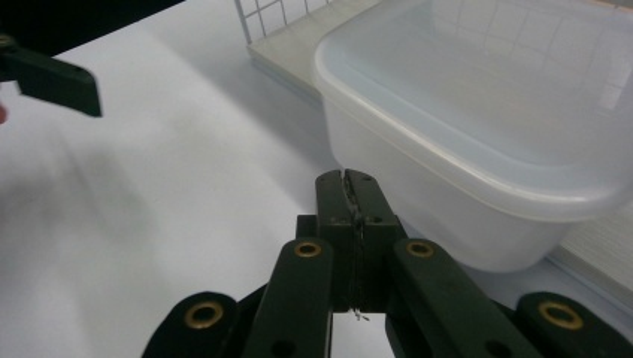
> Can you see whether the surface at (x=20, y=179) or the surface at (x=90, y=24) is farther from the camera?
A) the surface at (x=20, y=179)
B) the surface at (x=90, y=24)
B)
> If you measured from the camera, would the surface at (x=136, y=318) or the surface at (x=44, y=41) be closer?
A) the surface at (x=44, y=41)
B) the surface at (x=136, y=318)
B)
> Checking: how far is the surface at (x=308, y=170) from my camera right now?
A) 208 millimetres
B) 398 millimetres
A)
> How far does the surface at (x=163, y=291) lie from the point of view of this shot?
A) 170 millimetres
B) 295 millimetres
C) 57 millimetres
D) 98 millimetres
A)
